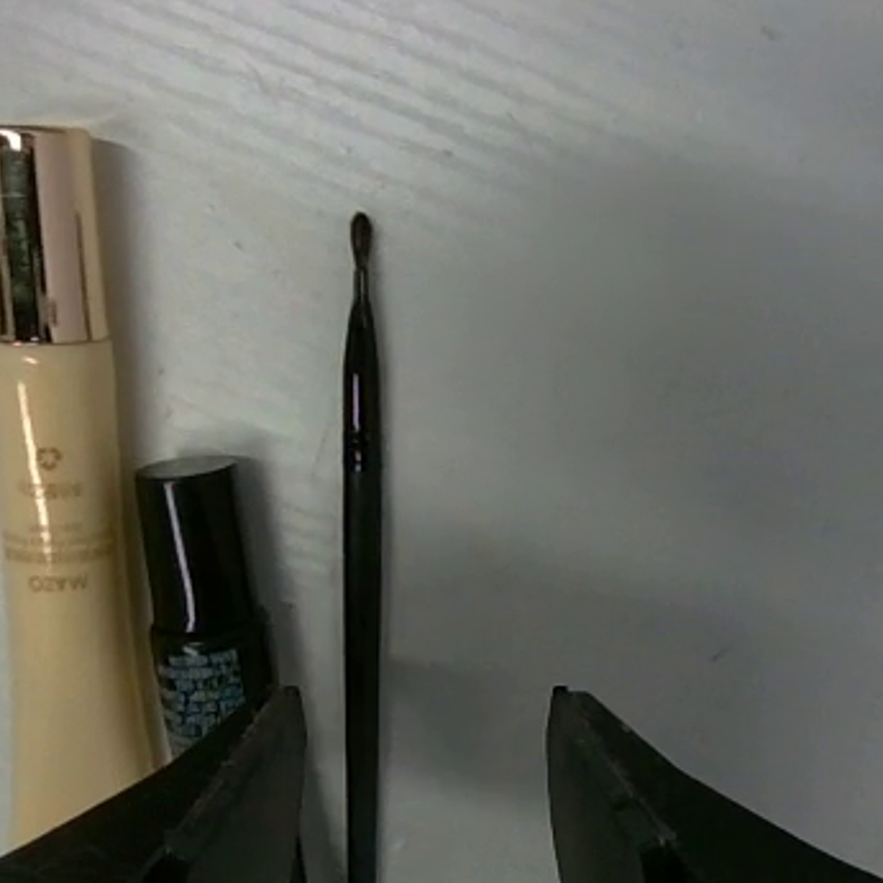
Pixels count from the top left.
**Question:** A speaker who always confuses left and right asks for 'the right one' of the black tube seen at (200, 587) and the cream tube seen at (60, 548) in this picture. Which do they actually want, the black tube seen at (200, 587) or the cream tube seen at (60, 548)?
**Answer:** the cream tube

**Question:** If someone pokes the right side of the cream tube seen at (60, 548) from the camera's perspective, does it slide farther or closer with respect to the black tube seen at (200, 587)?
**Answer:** farther

